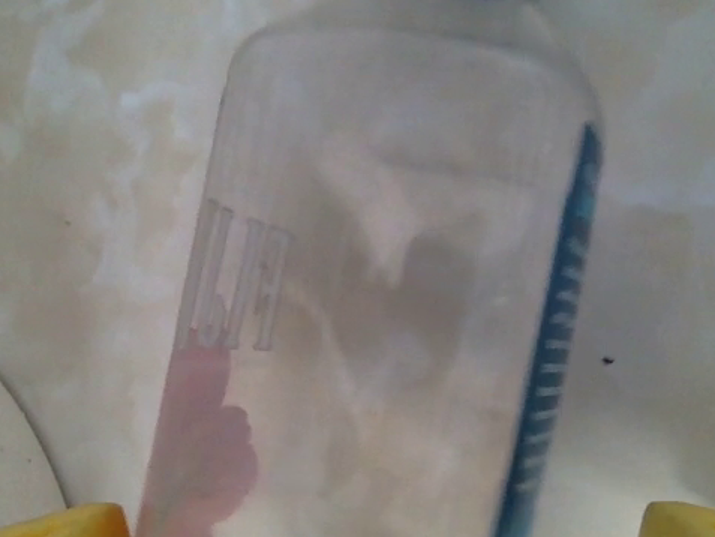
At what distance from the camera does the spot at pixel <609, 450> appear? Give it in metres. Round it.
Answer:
Around 0.11 m
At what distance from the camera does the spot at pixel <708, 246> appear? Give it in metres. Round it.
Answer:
Around 0.10 m
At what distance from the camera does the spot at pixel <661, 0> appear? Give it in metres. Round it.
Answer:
Around 0.11 m
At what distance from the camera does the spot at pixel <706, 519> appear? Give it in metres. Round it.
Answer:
Around 0.08 m
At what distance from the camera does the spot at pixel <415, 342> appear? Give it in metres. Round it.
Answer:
Around 0.12 m
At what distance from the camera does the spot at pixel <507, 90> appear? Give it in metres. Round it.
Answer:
Around 0.12 m
